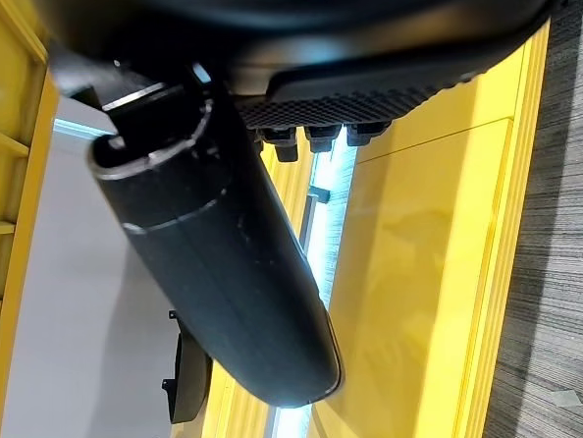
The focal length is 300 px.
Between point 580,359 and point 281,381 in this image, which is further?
point 580,359

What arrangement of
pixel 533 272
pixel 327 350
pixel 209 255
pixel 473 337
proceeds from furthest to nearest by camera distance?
pixel 533 272 > pixel 473 337 > pixel 327 350 > pixel 209 255

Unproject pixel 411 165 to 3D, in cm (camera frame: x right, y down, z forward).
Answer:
(25.9, -11.6, 64.4)

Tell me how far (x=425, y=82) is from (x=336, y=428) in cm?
84.1

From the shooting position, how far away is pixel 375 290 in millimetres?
671

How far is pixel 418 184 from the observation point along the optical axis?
612 mm

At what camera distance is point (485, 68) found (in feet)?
0.201

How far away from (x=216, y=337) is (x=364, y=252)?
27.67 inches

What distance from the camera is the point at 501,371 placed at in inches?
21.99

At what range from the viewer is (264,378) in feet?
0.249

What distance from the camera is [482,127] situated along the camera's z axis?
49.9 centimetres

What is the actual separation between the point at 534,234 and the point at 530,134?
19.8 centimetres

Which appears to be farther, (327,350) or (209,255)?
(327,350)

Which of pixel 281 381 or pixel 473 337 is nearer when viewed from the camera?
pixel 281 381

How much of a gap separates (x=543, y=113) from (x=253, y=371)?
2.454ft

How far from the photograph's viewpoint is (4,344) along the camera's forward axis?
0.535 meters

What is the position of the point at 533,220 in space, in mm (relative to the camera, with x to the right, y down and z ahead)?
(456, 3, 556)

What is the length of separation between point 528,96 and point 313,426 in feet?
2.943

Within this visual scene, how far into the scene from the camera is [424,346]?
50.6cm

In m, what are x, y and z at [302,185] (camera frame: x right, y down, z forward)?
(0.013, -0.041, 0.355)

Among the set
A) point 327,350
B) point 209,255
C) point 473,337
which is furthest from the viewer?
point 473,337

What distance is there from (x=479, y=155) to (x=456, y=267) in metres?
0.188

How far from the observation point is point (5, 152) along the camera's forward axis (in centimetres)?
49.3
